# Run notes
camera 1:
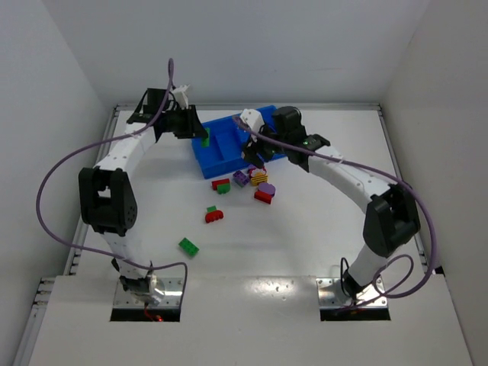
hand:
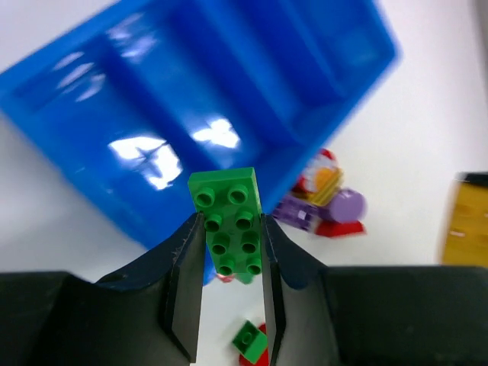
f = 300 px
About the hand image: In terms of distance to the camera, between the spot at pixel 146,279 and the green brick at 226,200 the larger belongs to the green brick at 226,200.
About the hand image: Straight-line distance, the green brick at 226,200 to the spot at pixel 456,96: 603 mm.
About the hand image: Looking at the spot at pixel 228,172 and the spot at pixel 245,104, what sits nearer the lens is the spot at pixel 228,172.
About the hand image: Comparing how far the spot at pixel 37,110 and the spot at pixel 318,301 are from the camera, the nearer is the spot at pixel 318,301.
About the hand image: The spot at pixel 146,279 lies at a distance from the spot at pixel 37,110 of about 244 mm.
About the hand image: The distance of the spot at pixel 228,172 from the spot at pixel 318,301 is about 105 mm.
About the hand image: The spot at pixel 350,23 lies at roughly 352 mm from the camera.
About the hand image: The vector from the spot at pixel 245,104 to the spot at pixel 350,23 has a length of 166 mm.
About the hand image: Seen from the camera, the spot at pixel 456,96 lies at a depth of 557 mm.
